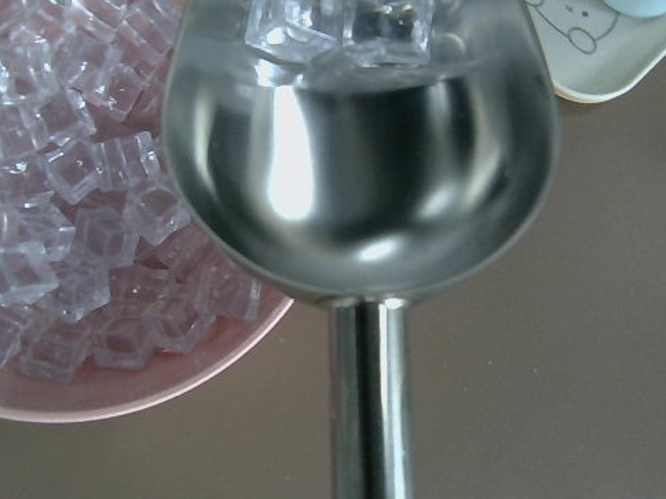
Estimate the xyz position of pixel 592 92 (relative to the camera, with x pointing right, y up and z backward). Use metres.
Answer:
(0.146, 0.088, -0.361)

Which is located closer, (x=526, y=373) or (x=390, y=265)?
(x=390, y=265)

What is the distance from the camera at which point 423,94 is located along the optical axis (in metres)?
0.14

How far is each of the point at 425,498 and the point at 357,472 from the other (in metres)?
0.22

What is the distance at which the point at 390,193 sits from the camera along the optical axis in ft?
0.46

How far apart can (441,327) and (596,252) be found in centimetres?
9.5

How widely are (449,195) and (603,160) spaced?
251mm

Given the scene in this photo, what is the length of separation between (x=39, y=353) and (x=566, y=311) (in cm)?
25.6

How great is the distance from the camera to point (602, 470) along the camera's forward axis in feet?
1.05

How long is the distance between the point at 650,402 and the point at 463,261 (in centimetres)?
24.7

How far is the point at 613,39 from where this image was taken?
1.216ft

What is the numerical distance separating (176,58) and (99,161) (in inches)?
5.90

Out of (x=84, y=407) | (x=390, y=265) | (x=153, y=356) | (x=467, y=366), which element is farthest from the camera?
(x=467, y=366)

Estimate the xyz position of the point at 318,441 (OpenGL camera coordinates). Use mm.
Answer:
(-7, -95, -313)

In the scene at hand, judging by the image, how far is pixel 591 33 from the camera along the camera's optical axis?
0.37 meters

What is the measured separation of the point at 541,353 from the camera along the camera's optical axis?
0.33 metres

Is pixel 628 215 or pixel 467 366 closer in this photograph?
pixel 467 366

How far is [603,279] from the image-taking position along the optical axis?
0.34m

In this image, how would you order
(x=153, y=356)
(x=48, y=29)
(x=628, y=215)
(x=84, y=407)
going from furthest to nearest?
(x=628, y=215) → (x=48, y=29) → (x=153, y=356) → (x=84, y=407)

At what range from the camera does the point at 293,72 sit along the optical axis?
145 millimetres

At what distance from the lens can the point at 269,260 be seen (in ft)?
0.45

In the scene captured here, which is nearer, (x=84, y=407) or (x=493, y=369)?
(x=84, y=407)

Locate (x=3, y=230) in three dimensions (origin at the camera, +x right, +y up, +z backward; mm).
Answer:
(-141, 8, -268)
